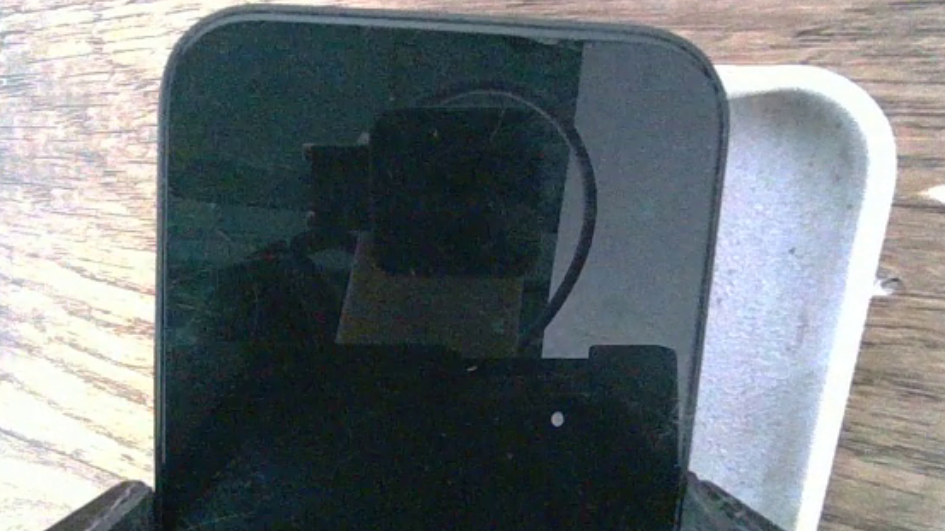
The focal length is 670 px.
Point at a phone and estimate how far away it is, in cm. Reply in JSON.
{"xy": [435, 250], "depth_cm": 8.5}
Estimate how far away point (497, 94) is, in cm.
8.3
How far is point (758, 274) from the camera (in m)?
0.097
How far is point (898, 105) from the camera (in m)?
0.087
